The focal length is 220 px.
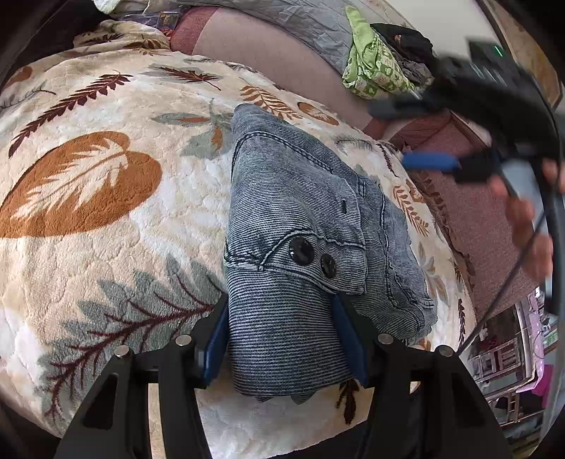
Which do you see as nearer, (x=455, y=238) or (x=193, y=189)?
(x=193, y=189)

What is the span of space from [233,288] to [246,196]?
0.053 metres

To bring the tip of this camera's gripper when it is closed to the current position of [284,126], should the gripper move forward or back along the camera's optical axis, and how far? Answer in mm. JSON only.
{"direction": "forward", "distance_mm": 34}

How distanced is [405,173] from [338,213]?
655 mm

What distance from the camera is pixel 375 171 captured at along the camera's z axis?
0.412 m

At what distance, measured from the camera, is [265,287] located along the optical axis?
9.5 centimetres

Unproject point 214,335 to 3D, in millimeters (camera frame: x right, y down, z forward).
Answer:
(-27, 37, 78)

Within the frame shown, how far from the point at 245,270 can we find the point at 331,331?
5.0 cm

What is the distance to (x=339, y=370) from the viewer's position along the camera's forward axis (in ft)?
0.268

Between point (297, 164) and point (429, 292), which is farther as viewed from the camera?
point (429, 292)

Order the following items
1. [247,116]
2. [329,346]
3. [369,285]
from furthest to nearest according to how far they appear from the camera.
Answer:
[247,116] > [369,285] > [329,346]

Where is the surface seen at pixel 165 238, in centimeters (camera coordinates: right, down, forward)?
(-7.2, -0.3, 12.1)

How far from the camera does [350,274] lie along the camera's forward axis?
0.124 m

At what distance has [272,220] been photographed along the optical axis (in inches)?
4.35

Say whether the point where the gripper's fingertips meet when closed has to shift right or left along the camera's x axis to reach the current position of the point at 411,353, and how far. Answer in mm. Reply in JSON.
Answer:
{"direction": "right", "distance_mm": 50}

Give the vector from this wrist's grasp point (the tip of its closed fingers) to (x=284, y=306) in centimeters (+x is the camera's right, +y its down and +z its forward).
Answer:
(0.1, -0.7, -3.9)

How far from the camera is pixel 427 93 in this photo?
3.49 inches

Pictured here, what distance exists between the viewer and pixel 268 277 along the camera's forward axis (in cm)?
9.7

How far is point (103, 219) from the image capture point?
0.100 meters

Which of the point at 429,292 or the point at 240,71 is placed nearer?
the point at 429,292

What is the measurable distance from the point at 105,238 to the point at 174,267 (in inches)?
1.91

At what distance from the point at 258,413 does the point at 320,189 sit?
150mm

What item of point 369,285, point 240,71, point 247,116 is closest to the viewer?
point 369,285

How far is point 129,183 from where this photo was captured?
4.88 inches

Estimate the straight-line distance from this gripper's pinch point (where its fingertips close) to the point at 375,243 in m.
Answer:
0.091

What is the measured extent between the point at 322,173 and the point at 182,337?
0.467 feet

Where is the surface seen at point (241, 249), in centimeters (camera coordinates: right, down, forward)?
(-2.0, 0.3, 10.6)
